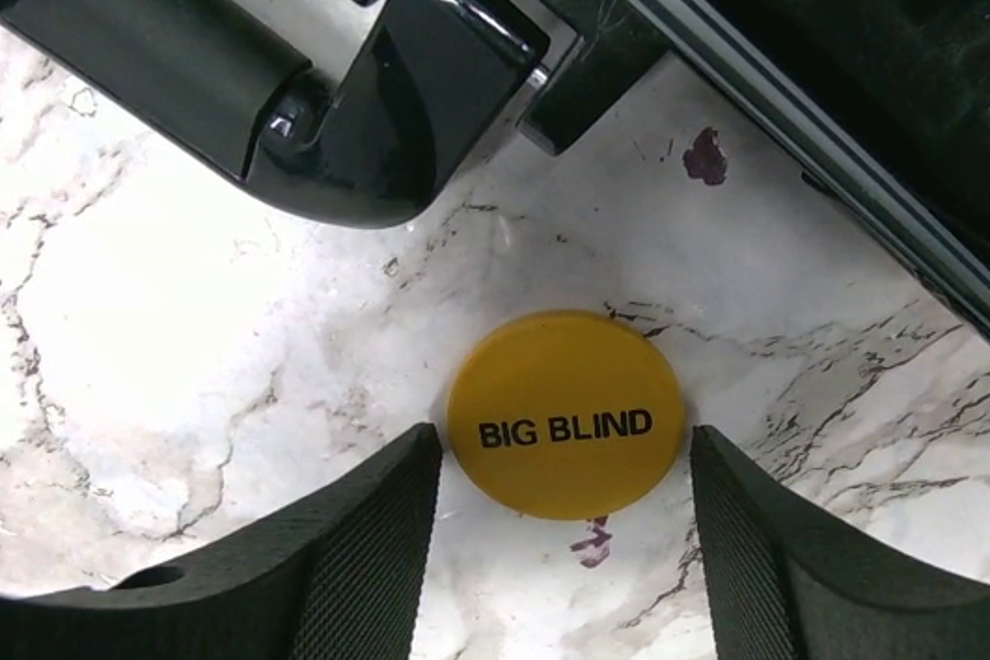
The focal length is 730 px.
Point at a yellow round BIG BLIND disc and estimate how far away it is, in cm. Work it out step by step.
Location: (563, 414)
Endpoints: (448, 415), (683, 415)
Size in the image = 683 - 448 = 235 px
Physical size ≈ 4.6 cm
Depth = focal length · physical size / size in the image = 730 · 4.6 / 235 = 14.3 cm
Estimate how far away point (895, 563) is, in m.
0.08
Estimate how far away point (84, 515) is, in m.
0.16
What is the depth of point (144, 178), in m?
0.13
